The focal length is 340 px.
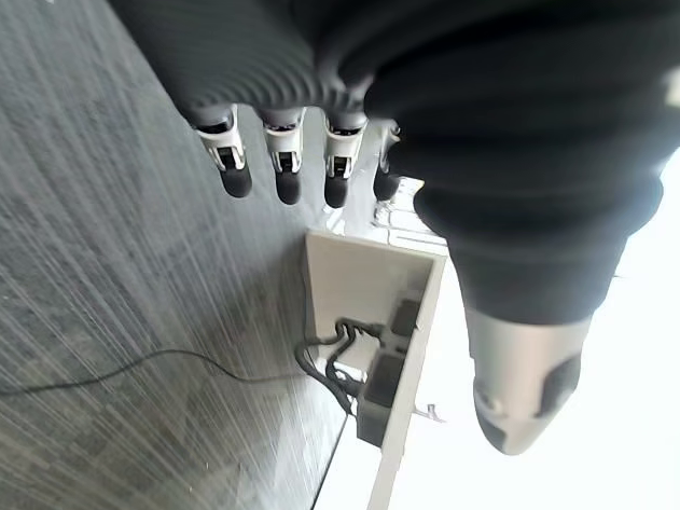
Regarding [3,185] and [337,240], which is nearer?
[3,185]

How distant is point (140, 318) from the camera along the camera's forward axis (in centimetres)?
87.1

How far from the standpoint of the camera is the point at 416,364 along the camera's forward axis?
3.490 feet

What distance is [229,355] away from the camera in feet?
4.121

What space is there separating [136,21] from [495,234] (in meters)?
0.083

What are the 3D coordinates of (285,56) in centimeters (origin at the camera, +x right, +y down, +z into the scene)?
(-1.2, -4.2, 7.3)

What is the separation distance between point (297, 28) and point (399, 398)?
3.458 ft

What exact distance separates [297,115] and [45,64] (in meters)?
0.735

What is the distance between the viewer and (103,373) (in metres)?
0.805

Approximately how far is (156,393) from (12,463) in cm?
33.9

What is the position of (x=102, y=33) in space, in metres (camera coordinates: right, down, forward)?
(-0.458, -0.426, 0.673)

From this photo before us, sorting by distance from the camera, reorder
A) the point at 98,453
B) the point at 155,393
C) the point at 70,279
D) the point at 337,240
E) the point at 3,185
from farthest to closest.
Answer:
the point at 337,240 > the point at 155,393 > the point at 98,453 > the point at 70,279 > the point at 3,185

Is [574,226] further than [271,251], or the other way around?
[271,251]

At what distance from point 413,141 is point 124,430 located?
3.710ft

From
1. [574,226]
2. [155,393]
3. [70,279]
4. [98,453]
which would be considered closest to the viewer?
[574,226]

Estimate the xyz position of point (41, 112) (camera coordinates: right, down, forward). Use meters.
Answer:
(-0.526, -0.250, 0.607)

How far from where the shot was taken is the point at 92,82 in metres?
0.672

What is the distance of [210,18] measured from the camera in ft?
0.223

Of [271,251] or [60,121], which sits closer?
[60,121]

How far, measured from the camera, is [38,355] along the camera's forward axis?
671mm

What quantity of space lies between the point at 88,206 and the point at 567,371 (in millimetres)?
863

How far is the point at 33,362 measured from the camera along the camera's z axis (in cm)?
66.6

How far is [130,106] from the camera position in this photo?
0.749 meters
